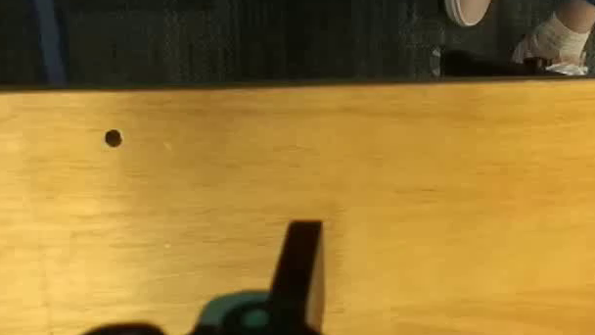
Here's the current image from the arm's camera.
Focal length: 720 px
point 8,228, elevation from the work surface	0 mm
